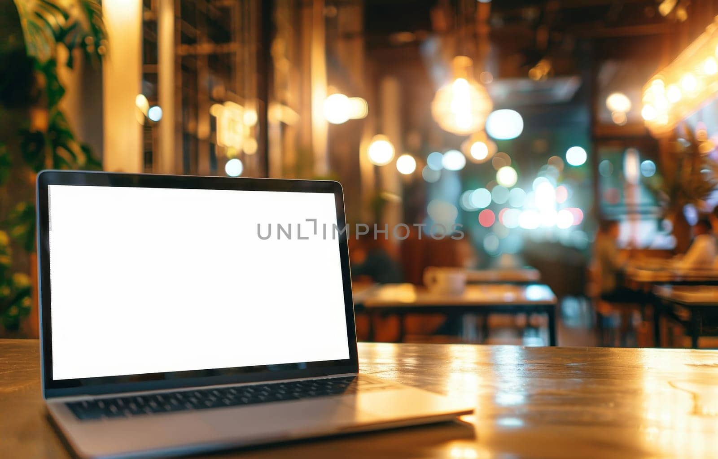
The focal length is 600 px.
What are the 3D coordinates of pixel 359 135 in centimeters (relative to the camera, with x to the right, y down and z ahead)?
(1, -156, 997)

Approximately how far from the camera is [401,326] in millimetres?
3943

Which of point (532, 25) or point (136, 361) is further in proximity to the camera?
point (532, 25)

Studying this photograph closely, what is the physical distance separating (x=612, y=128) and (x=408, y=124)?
4.87 m

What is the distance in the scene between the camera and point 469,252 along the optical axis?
23.4 feet

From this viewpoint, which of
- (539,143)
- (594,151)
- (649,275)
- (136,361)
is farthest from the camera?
(539,143)

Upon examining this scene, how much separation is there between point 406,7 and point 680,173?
15.6 ft

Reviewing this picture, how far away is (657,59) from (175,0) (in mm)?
8318

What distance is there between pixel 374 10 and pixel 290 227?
8.60 meters

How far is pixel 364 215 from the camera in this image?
764cm

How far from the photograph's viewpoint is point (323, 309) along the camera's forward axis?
2.76 ft

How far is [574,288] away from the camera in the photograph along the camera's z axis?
31.7 feet

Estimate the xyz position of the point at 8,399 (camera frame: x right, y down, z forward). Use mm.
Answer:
(-407, 197, 700)

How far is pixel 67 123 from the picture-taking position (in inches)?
94.2

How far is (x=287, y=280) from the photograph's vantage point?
2.76 feet

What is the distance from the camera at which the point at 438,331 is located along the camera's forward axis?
493cm

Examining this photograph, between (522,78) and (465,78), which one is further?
(522,78)

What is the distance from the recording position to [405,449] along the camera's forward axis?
52 centimetres

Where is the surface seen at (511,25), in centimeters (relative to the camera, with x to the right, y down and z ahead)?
(219, -293, 864)

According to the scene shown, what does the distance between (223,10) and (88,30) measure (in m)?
2.79

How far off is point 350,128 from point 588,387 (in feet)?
29.3

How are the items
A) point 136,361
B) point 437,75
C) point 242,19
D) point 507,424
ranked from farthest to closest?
point 437,75, point 242,19, point 136,361, point 507,424

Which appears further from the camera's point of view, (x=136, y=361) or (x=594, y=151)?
(x=594, y=151)
